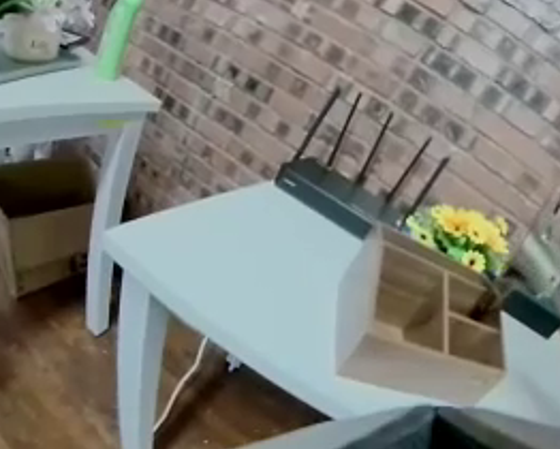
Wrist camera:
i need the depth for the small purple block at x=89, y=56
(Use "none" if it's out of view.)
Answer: none
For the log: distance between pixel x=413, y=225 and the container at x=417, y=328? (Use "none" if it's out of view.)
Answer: 22.5 centimetres or so.
